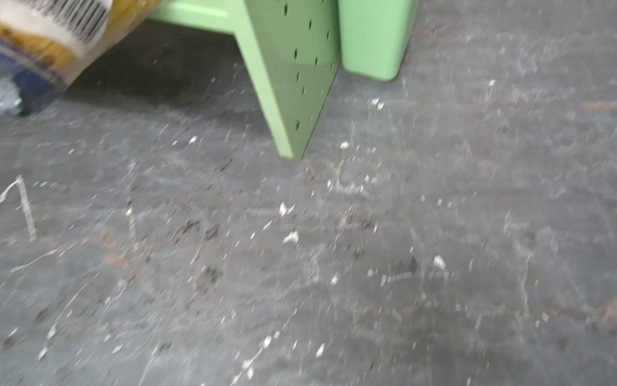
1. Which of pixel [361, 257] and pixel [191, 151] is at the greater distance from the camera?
pixel [191, 151]
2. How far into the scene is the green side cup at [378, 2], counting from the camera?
25.3 cm
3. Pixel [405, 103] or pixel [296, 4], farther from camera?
pixel [405, 103]
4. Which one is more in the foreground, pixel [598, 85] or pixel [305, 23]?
pixel [305, 23]
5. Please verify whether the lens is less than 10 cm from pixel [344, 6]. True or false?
false
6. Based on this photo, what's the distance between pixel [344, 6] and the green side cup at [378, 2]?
2.9 cm
